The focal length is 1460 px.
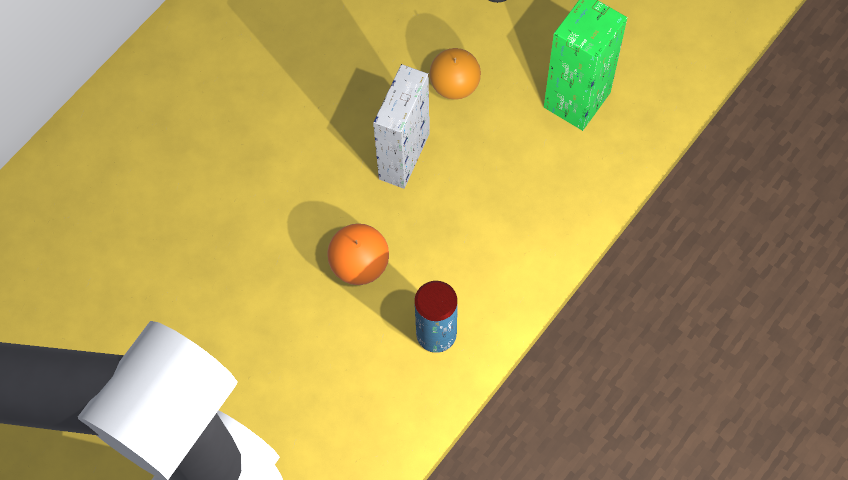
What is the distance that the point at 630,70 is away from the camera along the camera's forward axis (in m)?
2.060

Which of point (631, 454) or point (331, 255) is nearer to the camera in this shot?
point (331, 255)

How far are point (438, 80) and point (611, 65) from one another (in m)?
0.237

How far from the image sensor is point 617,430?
8.275 ft

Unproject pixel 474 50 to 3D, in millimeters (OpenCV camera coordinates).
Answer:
(72, -269, 2075)

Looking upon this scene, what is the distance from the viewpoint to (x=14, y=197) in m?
1.998

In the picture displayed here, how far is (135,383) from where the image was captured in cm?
137.7

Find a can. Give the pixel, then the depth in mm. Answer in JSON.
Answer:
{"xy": [436, 316], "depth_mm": 1784}

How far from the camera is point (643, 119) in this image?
2031mm

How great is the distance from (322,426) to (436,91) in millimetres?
494

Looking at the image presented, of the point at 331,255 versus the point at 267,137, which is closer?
the point at 331,255

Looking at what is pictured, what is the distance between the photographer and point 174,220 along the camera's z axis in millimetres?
1982

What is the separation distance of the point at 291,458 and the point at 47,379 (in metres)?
0.502

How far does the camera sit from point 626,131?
79.69 inches

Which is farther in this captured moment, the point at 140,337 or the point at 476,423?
the point at 476,423

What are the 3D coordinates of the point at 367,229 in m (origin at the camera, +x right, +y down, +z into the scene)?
(-0.073, -0.014, 1.901)

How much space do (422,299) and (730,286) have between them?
3.261 ft

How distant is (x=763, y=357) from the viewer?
256.9 cm
